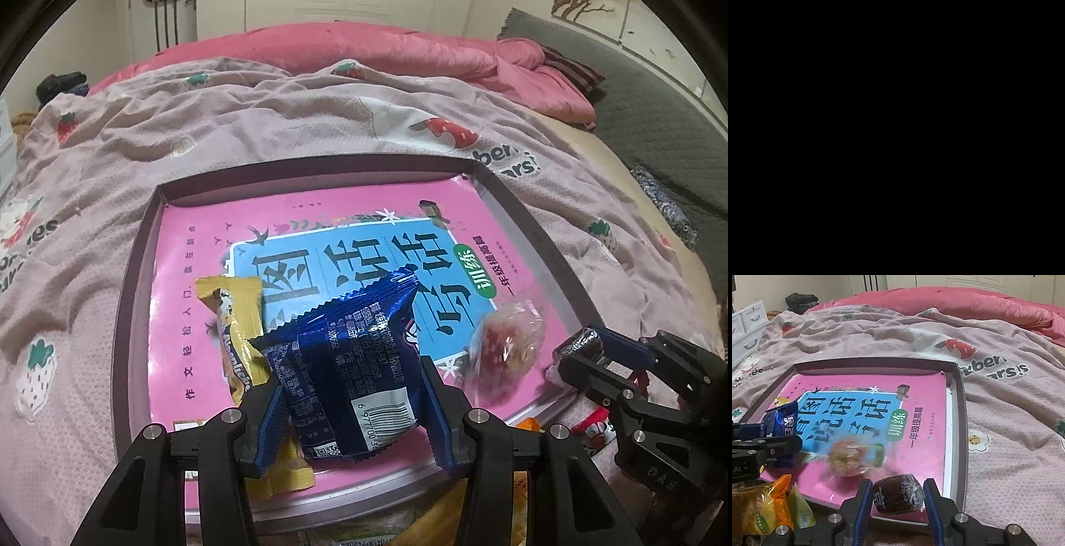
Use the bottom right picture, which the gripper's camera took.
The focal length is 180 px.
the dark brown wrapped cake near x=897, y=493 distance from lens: 10.1 cm.
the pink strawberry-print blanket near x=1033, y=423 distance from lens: 18.3 cm.
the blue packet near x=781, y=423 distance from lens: 14.5 cm.
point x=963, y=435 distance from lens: 15.5 cm.
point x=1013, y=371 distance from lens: 23.8 cm.
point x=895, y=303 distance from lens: 57.1 cm.
